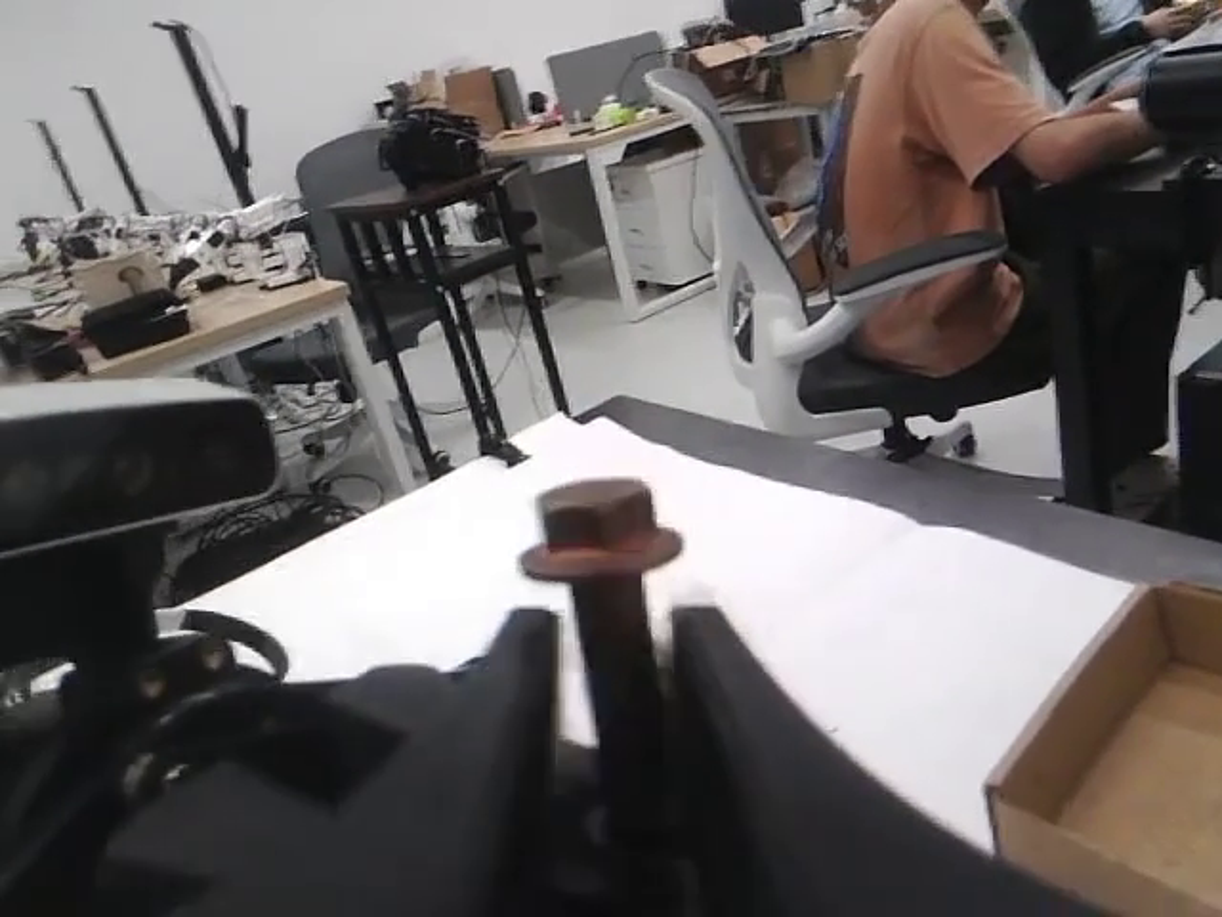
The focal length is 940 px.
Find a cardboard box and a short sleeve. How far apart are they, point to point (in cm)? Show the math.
Cardboard box: at (812, 75), depth ≈ 306.2 cm
Short sleeve: at (969, 106), depth ≈ 125.3 cm
Gap in the image plane ≈ 71.8 cm
Depth gap = 306.2 − 125.3 = 180.9 cm
Total distance = √(gap in the image plane² + depth gap²) = √(71.8² + 180.9²) = 194.6 cm
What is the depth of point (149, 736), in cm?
15.4
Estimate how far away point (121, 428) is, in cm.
16.7
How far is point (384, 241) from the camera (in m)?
2.23
